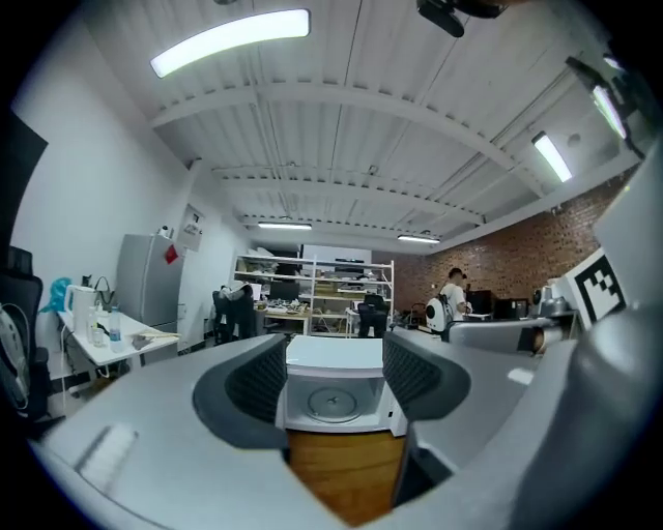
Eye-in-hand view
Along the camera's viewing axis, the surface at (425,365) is 5.2 centimetres out.
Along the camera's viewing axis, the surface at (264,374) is 6.1 centimetres out.
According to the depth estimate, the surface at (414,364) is 5.9 centimetres from the camera.
